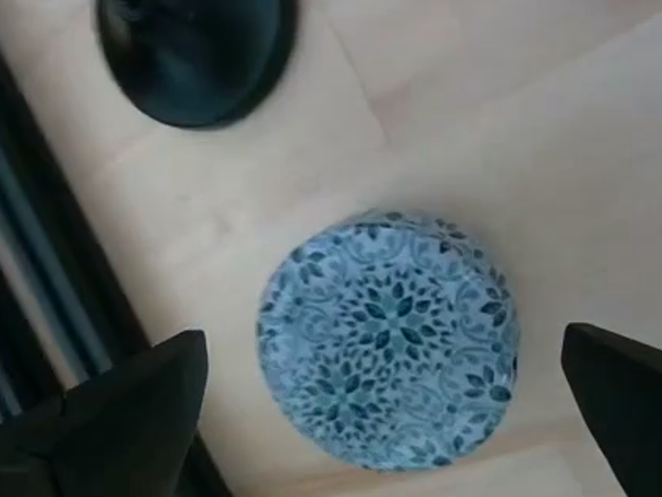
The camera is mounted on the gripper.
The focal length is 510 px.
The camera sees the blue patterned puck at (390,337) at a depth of 12.3 cm.
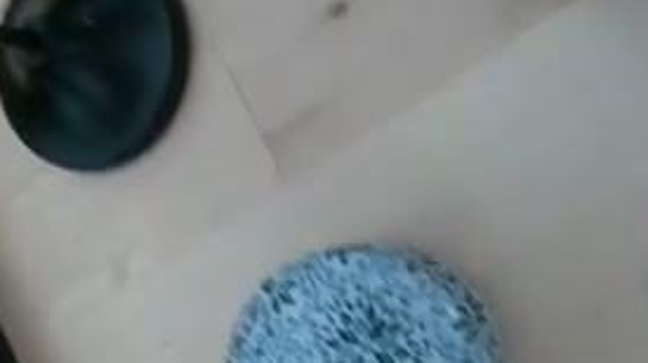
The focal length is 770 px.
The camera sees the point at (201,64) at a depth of 23.5 cm.
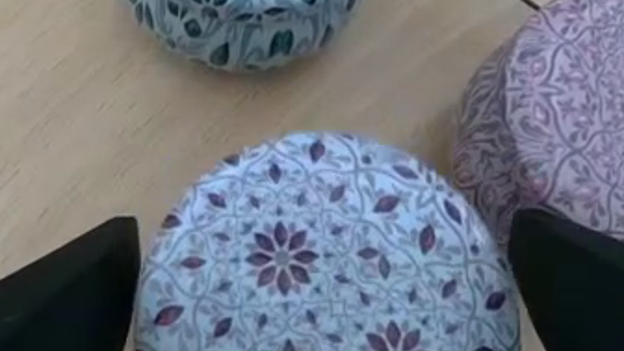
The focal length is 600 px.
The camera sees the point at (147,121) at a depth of 14.6 cm.
